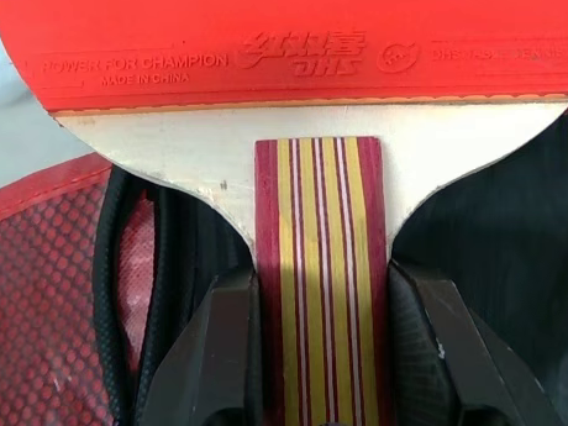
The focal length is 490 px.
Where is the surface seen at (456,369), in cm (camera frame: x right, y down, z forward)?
(2.2, 2.0, 6.3)

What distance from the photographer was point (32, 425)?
0.397 feet

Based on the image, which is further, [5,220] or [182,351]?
[5,220]

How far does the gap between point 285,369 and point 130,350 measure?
5.3cm

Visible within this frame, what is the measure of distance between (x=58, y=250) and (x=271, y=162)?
2.93 inches

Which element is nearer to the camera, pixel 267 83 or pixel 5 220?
pixel 267 83

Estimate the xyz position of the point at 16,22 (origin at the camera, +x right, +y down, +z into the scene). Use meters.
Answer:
(-0.056, -0.040, 0.100)

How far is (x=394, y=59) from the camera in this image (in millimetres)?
102

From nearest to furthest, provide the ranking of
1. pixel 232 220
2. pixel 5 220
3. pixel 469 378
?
1. pixel 469 378
2. pixel 232 220
3. pixel 5 220

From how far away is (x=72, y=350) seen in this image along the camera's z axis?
125mm

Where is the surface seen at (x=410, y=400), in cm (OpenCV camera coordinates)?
(2.0, 2.9, 7.4)

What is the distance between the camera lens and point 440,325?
0.224 ft

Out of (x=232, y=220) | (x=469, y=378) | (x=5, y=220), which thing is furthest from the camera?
(x=5, y=220)

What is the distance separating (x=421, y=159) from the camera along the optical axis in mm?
98

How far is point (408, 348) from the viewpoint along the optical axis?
0.246 feet

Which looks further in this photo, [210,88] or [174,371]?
[210,88]

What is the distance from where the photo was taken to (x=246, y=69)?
10.2cm

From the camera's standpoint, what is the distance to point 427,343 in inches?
2.67

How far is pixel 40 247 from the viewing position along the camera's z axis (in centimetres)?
13.6

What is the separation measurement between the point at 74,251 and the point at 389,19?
10.0 cm

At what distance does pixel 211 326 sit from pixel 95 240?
0.07m

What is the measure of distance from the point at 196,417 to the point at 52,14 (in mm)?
87

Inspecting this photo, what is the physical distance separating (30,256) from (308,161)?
9.0 cm
